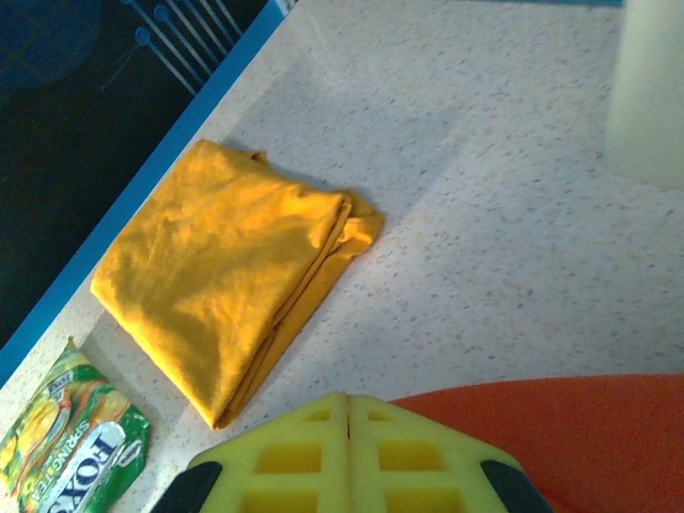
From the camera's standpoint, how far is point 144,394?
379mm

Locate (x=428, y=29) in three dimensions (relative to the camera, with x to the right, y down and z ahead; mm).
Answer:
(89, -244, 437)

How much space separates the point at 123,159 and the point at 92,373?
27.4 cm

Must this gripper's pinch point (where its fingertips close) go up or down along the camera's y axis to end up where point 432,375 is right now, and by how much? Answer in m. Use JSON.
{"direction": "down", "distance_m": 0.045}

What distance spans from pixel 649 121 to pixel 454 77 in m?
0.193

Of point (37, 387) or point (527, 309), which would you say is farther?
point (37, 387)

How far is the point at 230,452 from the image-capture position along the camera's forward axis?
66mm

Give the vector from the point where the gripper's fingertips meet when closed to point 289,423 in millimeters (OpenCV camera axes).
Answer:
(-11, -5, -17)

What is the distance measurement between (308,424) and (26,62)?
0.521 meters

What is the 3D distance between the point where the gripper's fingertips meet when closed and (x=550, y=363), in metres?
0.217

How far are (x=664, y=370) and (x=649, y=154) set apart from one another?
13.4 cm

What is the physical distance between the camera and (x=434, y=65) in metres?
0.412

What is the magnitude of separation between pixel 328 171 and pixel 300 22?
25.6 centimetres

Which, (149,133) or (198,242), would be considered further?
(149,133)

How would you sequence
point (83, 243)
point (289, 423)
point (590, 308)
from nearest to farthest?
point (289, 423) → point (590, 308) → point (83, 243)

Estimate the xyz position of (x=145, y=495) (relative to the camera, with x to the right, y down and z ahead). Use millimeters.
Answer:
(-160, 190, 336)

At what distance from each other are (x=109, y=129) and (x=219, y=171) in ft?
0.617

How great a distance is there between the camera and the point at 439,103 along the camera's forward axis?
389 millimetres

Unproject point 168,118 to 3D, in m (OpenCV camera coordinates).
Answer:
(-0.233, -0.189, 0.552)

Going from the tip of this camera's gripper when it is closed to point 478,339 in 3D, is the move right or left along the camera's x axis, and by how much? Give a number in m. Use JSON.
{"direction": "right", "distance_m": 0.091}

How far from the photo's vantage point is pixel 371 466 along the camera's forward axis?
6.2 centimetres

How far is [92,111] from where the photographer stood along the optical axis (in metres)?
0.481

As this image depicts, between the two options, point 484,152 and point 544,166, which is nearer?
point 544,166

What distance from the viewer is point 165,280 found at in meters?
0.388

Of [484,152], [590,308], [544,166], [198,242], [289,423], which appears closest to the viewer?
[289,423]

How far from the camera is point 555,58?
1.180 ft

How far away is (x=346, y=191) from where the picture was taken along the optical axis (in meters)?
0.368
